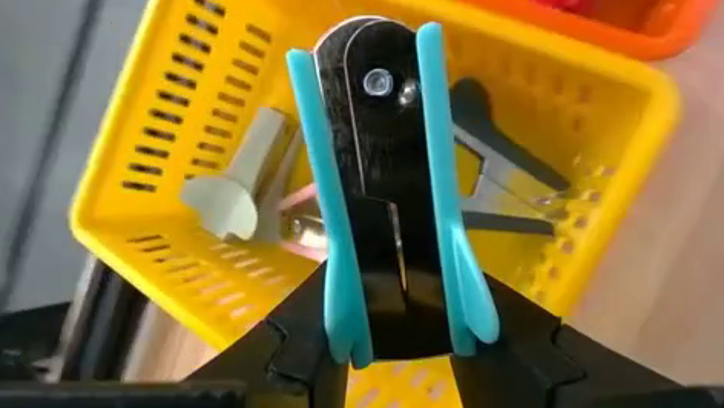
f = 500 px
[request] Say the depth of the staple remover at [384, 154].
Options: 3.1 in | 1.5 in
[reply] 3.1 in
[request] Is the yellow basket at [186, 106] nearer than 4.2 in to the camera or not?
Options: No | Yes
[reply] No
[request] For the log: distance between pixel [207, 152] and the staple remover at [384, 154]?
Options: 7.8 in | 5.2 in
[reply] 5.2 in
[request] Relative to pixel [419, 48], how far back does pixel [641, 78] sit?
Options: 2.3 in | 1.2 in
[reply] 1.2 in
[request] What is the distance between the camera and pixel [385, 177]?
Options: 6.4 in | 3.1 in
[reply] 3.1 in
[request] What's the range from the camera to pixel [348, 59]?
Options: 3.1 in | 2.0 in | 1.4 in | 4.7 in
[reply] 3.1 in
